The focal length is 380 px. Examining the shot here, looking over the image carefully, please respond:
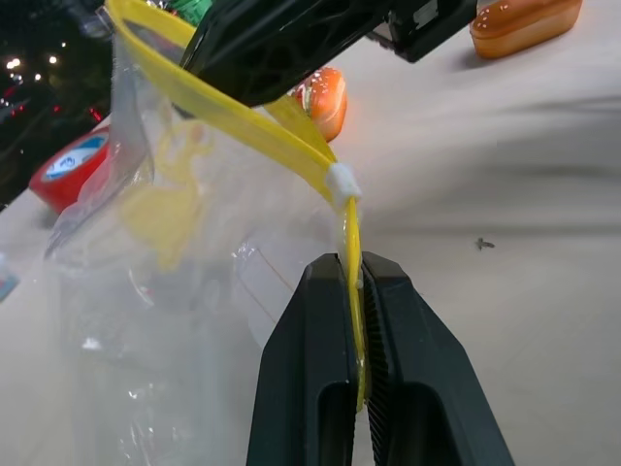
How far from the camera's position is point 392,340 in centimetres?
6.5

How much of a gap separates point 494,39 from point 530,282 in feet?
0.679

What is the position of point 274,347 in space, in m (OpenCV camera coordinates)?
(-0.007, 0.019, 0.067)

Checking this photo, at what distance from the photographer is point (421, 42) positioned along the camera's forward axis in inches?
4.37

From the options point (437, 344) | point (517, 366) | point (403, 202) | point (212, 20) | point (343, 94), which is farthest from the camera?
point (343, 94)

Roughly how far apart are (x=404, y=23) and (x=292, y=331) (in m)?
0.090

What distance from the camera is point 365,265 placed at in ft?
0.276

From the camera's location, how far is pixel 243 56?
3.74 inches

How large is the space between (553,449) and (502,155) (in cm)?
14.8

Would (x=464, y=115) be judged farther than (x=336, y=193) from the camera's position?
Yes

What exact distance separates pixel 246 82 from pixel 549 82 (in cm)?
22.8

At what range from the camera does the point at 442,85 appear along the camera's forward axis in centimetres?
28.8

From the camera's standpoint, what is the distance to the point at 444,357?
0.064 m

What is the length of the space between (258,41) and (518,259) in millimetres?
135

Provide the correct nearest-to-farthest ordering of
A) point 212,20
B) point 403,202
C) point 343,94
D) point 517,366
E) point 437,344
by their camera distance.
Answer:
point 437,344 < point 212,20 < point 517,366 < point 403,202 < point 343,94

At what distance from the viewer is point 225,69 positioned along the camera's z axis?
0.096m

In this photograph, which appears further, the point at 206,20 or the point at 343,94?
the point at 343,94

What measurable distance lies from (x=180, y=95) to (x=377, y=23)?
57 millimetres

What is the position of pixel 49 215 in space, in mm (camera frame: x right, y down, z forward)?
(-307, -27, 443)

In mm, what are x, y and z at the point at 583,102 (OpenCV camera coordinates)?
(154, -77, 214)

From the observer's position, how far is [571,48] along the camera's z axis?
0.256 metres

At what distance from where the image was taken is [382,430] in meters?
0.066

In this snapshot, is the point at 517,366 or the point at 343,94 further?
the point at 343,94
